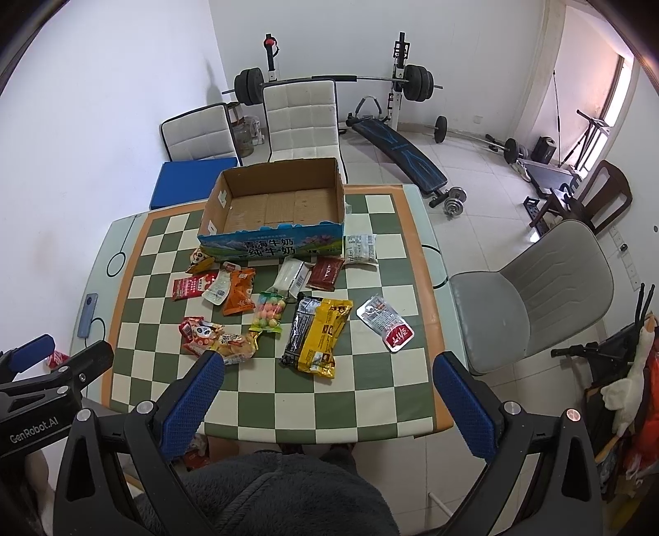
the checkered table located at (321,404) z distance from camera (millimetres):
434
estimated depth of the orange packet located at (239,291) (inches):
20.3
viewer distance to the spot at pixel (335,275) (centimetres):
55.3
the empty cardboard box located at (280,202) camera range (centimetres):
67.2
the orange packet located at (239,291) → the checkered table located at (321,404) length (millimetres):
284
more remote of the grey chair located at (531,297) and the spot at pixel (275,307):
grey chair located at (531,297)
